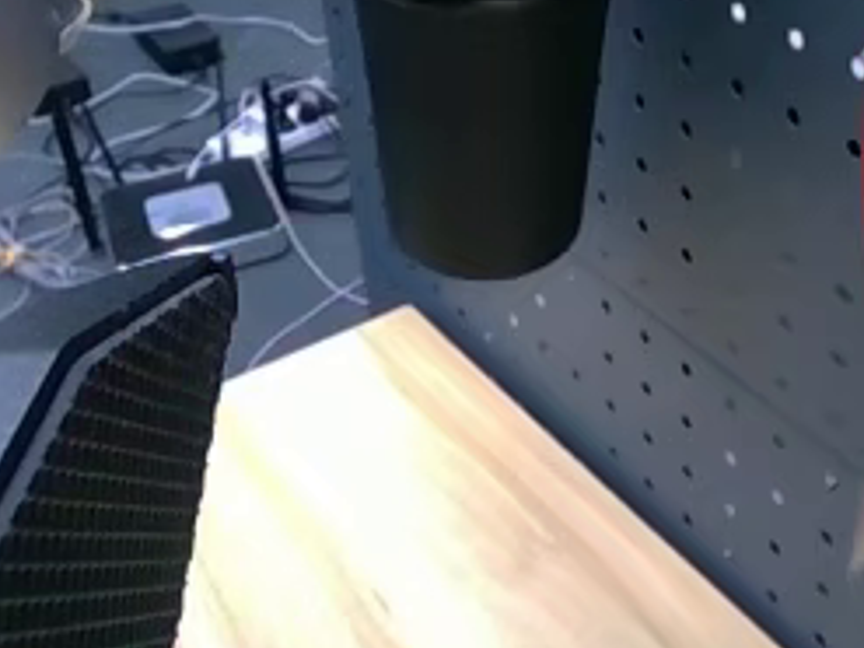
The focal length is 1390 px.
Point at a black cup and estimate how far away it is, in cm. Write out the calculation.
Location: (484, 29)
Opposite edges: (368, 75), (601, 30)
Apparent span = sqrt((601 - 368)^2 + (75 - 30)^2) = 237 px
Actual span: about 6.3 cm
Depth = focal length * actual span / apparent span = 1390 * 6.3 / 237 = 36.9 cm
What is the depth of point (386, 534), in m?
0.552
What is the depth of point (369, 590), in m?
0.526
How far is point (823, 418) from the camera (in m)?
0.423
